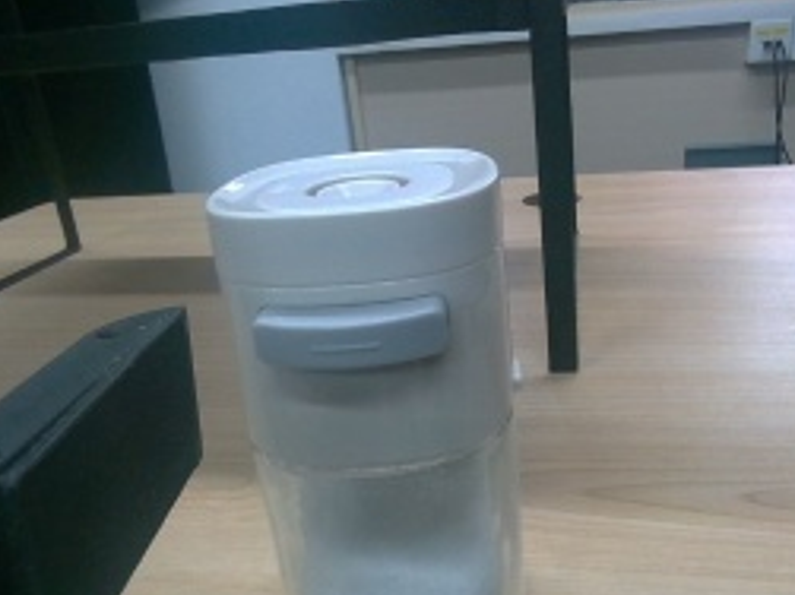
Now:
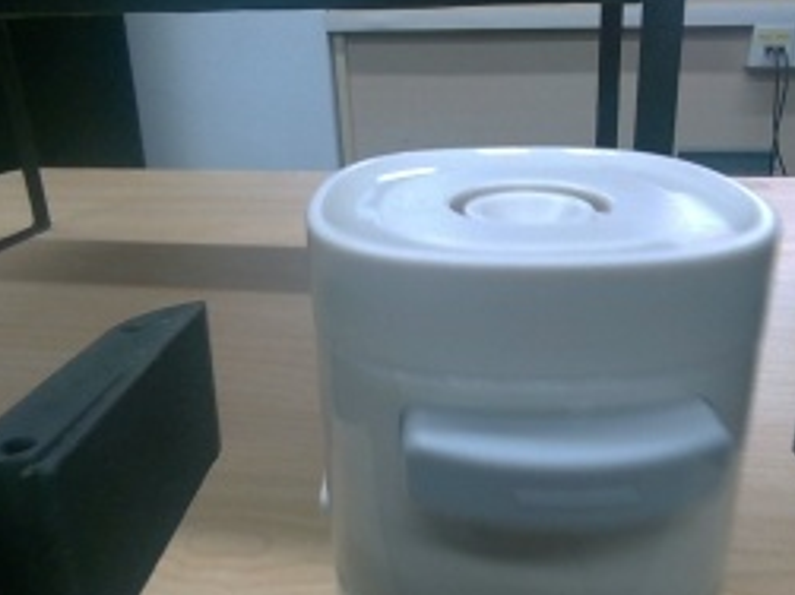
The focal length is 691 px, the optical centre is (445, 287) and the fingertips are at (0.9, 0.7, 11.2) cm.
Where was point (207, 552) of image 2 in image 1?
[204, 487]
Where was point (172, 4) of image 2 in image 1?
[170, 54]
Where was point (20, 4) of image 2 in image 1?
[45, 62]
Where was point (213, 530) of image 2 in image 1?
[210, 472]
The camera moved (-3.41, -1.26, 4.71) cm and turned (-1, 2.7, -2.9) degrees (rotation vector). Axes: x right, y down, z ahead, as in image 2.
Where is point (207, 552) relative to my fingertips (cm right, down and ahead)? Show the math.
Match in image 1: (204, 487)
Lens distortion: small
With the camera's turn undone = (204, 487) rotated by (1, -2.7, 2.9) degrees = (158, 464)
Disparity in y = 464 - 552 = -88 px
Pixels from centre = 464 - 287 = 177 px
Depth = (focal length * move down - pixels from centre * move ahead) / disparity = (691 * (-1.26) - 177 * 4.71) / (-88) = (-870.66 - 833.67) / (-88) = -1704.33 / (-88) = 19.4 cm
Right of the camera = (x - centre x) * depth / focal length = (207 - 445) * 19.4 / 691 = -6.7 cm
Down from the camera = (y - centre y) * depth / focal length = (552 - 287) * 19.4 / 691 = 7.4 cm
From the fingertips = (right, down, depth) - fingertips = (-6.7, 7.4, 19.4) - (0.9, 0.7, 11.2) = (-7.6, 6.7, 8.2) cm
Between the fingers? no
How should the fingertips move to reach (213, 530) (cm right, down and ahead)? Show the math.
Match in image 1: (210, 472)
Lens distortion: small
With the camera's turn undone = (210, 472) rotated by (1, -2.7, 2.9) degrees = (165, 449)
Disparity in y = 449 - 530 = -81 px
Pixels from centre = 449 - 287 = 162 px
Depth = (focal length * move down - pixels from centre * move ahead) / disparity = (691 * (-1.26) - 162 * 4.71) / (-81) = (-870.66 - 763.02) / (-81) = -1633.68 / (-81) = 20.2 cm
Right of the camera = (x - centre x) * depth / focal length = (213 - 445) * 20.2 / 691 = -6.8 cm
Down from the camera = (y - centre y) * depth / focal length = (530 - 287) * 20.2 / 691 = 7.1 cm
From the fingertips = (right, down, depth) - fingertips = (-6.8, 7.1, 20.2) - (0.9, 0.7, 11.2) = (-7.7, 6.4, 9.0) cm
Between the fingers? no
